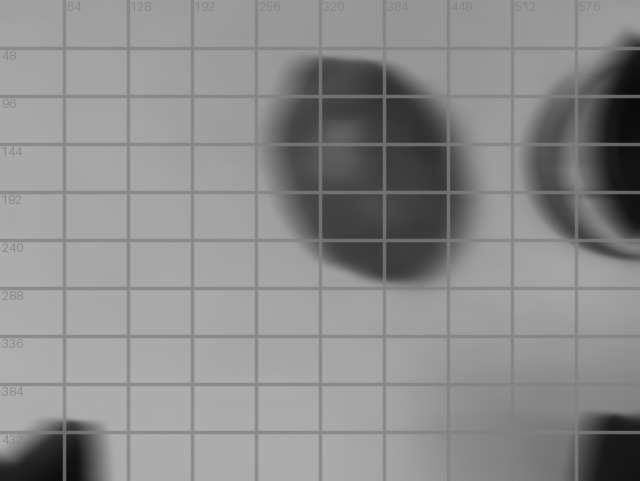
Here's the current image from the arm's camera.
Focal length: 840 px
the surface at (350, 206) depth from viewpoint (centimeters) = 27.7
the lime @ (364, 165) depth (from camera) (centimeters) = 27.3
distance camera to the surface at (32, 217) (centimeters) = 33.3
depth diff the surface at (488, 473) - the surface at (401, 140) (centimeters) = 5.1
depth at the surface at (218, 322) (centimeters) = 33.0
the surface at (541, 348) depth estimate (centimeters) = 32.4
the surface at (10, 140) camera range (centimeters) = 33.2
